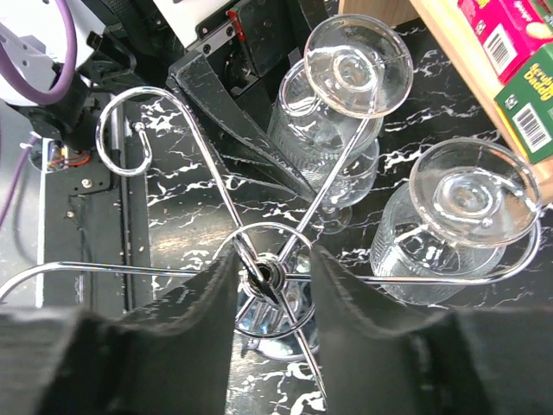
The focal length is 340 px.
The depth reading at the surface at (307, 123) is 7.6 inches.
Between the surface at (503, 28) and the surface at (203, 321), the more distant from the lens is the surface at (503, 28).
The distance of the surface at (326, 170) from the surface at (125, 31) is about 7.8 inches.
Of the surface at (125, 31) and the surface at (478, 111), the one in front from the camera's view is the surface at (125, 31).
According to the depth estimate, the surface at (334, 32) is 6.6 inches from the camera.
